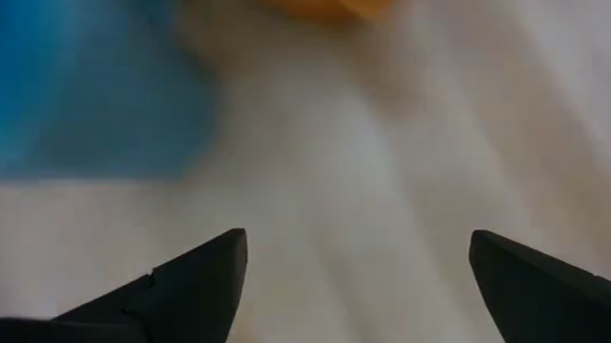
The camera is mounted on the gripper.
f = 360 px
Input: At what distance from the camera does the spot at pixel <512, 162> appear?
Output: Around 15.1cm.
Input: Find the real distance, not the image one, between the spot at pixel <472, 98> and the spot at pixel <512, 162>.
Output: approx 3.3cm
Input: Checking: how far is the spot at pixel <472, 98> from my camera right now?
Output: About 15.9cm.
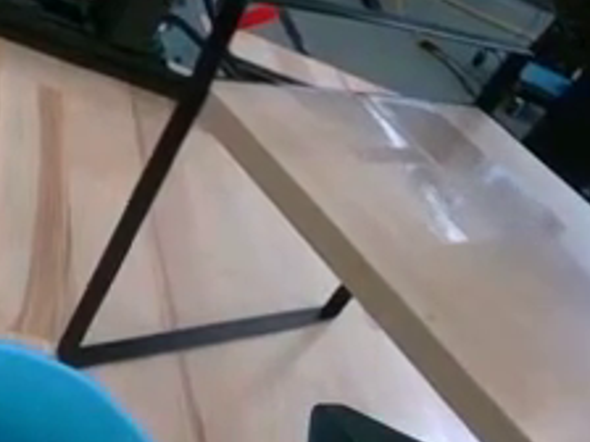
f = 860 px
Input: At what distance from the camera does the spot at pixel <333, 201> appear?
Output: Around 30.1cm.
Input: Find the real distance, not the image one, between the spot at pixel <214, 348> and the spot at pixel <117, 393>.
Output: approx 7.7cm
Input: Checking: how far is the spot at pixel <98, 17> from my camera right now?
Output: About 60.6cm.
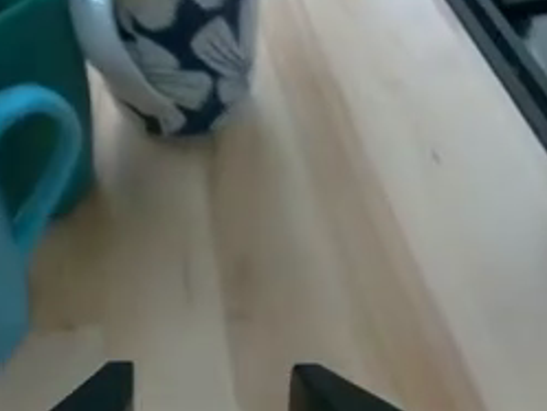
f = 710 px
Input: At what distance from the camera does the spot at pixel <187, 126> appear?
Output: Around 32.5cm.
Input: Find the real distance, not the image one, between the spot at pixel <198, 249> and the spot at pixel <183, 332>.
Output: approx 4.2cm
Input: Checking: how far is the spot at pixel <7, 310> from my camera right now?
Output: About 24.0cm.
